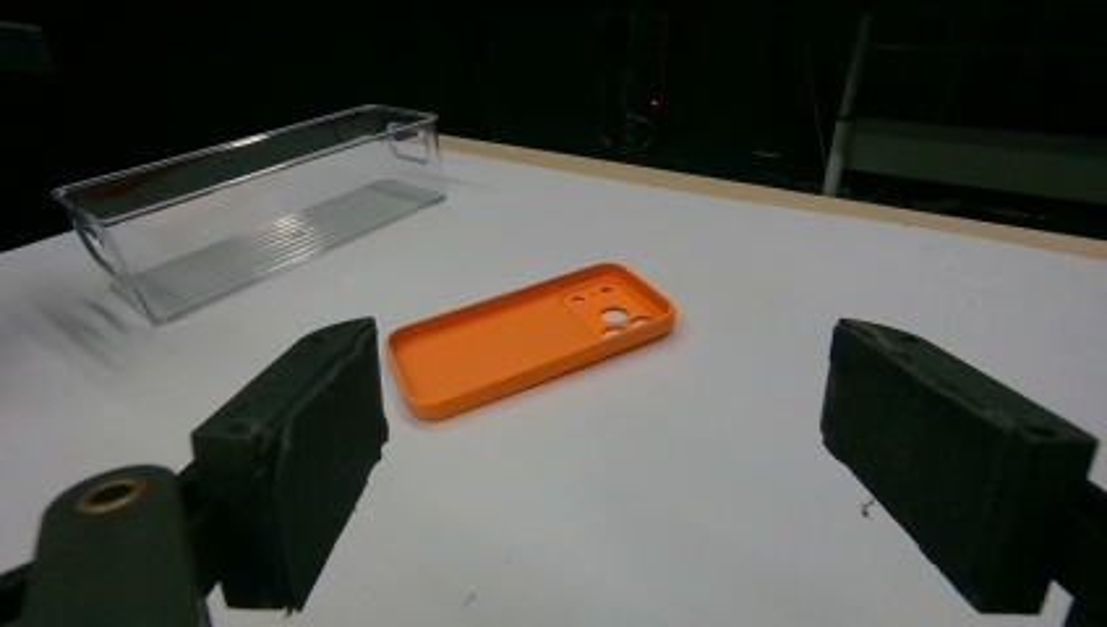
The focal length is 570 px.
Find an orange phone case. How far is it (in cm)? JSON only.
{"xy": [531, 338], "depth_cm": 31.9}
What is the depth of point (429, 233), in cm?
44.9
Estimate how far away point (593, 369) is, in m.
0.295
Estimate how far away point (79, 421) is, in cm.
28.3
